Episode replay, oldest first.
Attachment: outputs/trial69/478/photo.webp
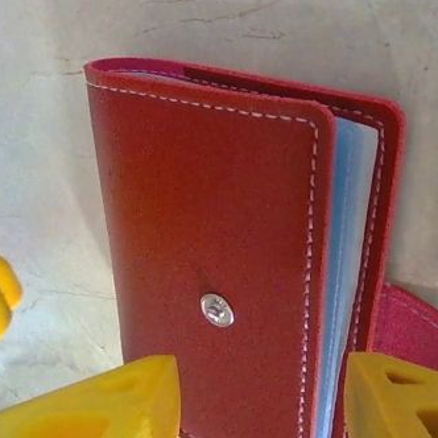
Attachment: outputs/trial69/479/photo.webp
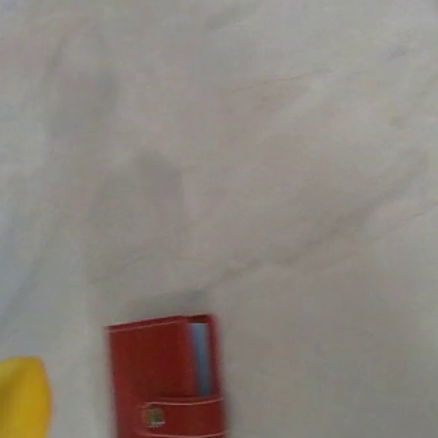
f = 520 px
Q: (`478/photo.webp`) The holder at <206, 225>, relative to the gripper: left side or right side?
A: left
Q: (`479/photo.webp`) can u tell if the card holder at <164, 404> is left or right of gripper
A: left
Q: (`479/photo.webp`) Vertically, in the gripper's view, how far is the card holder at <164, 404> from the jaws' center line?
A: down by 15.0 centimeters
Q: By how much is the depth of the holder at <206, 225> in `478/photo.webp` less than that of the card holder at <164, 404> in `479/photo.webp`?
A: 15.7 centimeters
